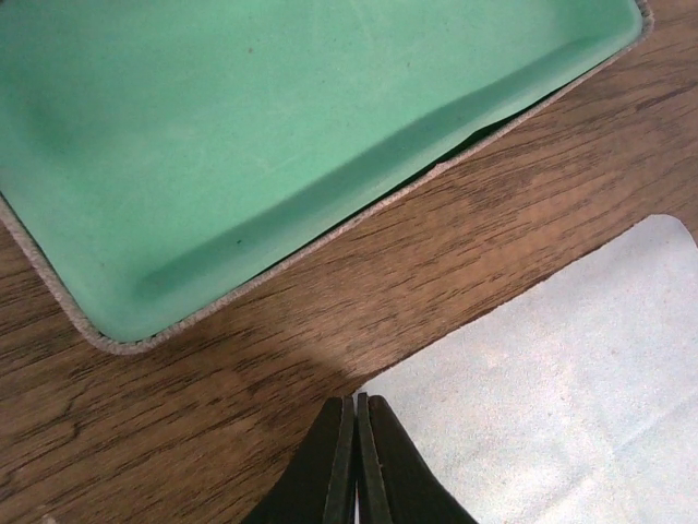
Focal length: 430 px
[request] Quick one: depth of the point at x=267, y=498? Give it in millimeters.
[reply] ~54 mm.
[request] I'd like to know the distance between the point at x=393, y=242 and the point at x=23, y=345. Give it in millimeters.
[reply] ~81 mm.
[request] How far from the camera would you say the point at x=304, y=63 is? Give it in millimeters.
[reply] ~104 mm.
[request] Tell me which of the point at x=393, y=242 and the point at x=629, y=173 is more distant from the lens.
[reply] The point at x=629, y=173.
[request] Can you tell how far the point at x=23, y=345 is from the camera? Give it in millimeters.
[reply] ~82 mm.
